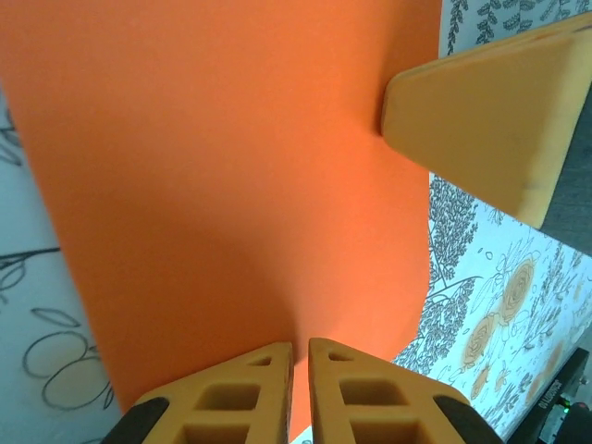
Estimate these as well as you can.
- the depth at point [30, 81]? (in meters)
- 0.047 m or so.
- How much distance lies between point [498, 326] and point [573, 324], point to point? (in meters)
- Roughly 0.206 m.
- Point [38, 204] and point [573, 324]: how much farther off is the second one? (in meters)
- Roughly 0.283 m farther from the camera.
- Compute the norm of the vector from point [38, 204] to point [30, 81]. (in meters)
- Approximately 0.017 m.
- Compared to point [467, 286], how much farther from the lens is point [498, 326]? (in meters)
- 0.040 m farther.
